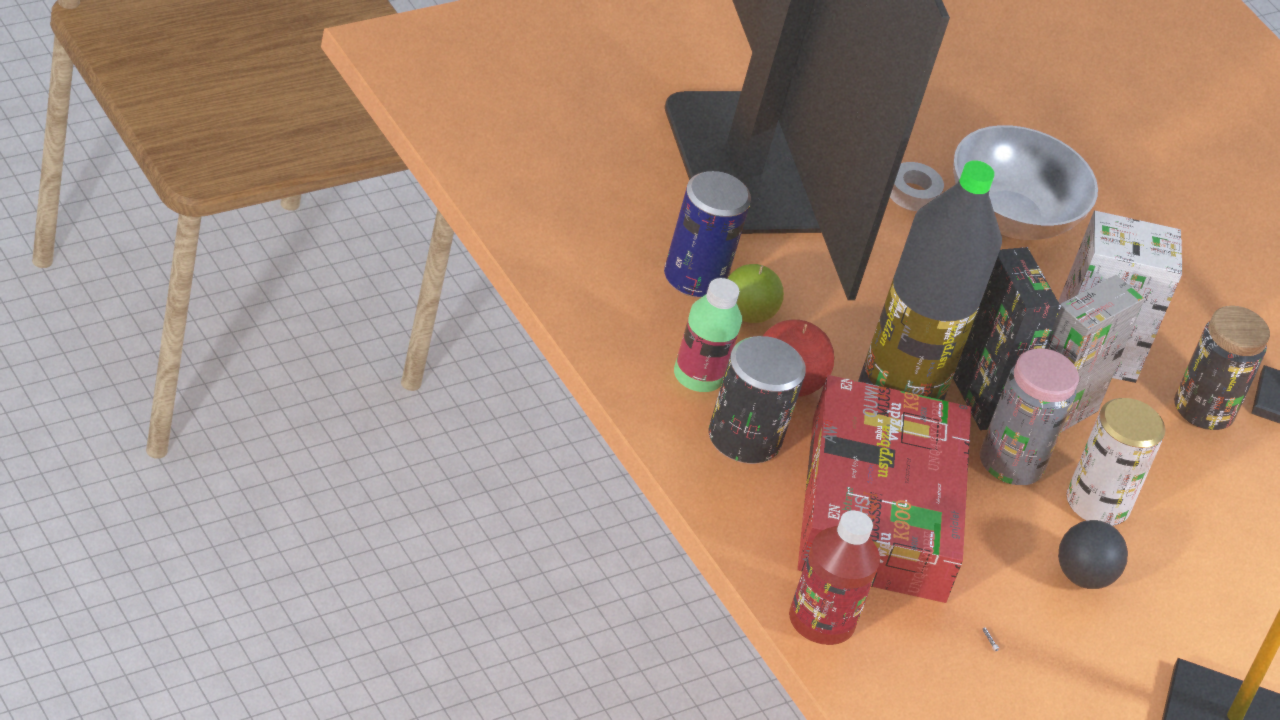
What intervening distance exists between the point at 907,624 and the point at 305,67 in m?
1.469

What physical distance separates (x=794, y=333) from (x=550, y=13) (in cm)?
59.3

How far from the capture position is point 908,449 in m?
3.237

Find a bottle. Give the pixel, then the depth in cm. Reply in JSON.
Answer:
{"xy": [936, 289], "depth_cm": 321.2}

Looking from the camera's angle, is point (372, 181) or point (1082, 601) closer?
point (1082, 601)

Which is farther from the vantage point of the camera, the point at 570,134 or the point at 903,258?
the point at 570,134

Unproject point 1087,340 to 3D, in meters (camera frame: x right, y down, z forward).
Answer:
(0.438, -0.019, 3.278)

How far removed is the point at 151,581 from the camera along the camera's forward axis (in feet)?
13.921

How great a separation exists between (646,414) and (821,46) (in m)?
0.424

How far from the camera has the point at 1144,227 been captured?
3396 mm

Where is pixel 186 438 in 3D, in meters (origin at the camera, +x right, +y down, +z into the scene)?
(-0.600, 0.104, 4.431)

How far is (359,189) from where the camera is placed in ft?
15.902

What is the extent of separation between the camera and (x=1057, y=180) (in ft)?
11.944

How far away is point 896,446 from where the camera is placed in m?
3.237

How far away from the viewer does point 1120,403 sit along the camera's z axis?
3254 mm

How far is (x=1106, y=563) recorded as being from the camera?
3.194 metres

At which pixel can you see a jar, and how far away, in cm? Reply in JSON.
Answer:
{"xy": [1029, 417], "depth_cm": 325.0}

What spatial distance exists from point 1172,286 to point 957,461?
31.5 centimetres

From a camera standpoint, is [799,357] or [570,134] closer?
[799,357]
